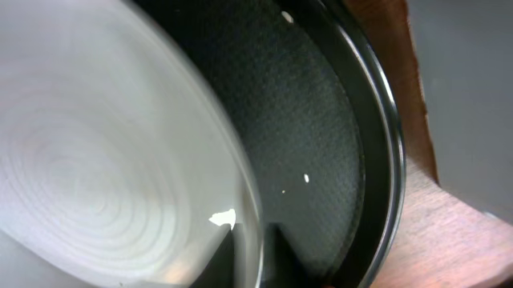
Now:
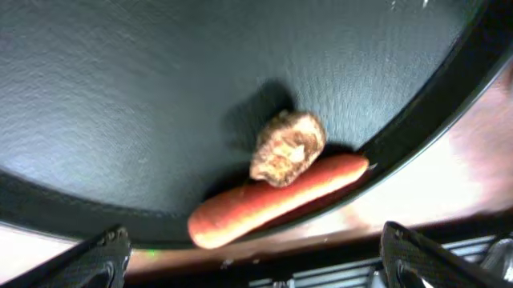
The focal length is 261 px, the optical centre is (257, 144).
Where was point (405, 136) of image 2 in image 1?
[364, 259]
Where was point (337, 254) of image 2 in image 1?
out of view
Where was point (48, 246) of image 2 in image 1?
out of view
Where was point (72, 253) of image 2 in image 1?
on the gripper
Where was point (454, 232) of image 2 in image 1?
out of view
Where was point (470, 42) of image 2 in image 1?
[377, 183]
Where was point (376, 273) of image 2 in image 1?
out of view
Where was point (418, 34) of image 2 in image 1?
[327, 195]
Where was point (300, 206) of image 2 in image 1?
out of view
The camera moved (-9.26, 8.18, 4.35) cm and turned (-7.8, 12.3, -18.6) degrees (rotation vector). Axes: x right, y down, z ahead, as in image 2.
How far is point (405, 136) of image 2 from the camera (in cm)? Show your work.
In image 1: (364, 259)
Lens distortion: small
With the camera's turn undone = (364, 259) rotated by (7.8, -12.3, 18.6) degrees = (268, 231)
Disparity in x = 268 - 405 = -137 px
Pixels from centre = 268 - 257 = 11 px
Depth = (focal length · move right - pixels from centre · move ahead) / disparity = (261 · (-9.26) - 11 · 4.35) / (-137) = (-2416.86 - 47.85) / (-137) = -2464.71 / (-137) = 18.0 cm
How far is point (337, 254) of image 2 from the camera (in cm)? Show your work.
In image 1: out of view, so can't triangulate
Estimated depth ≈ 25.6 cm
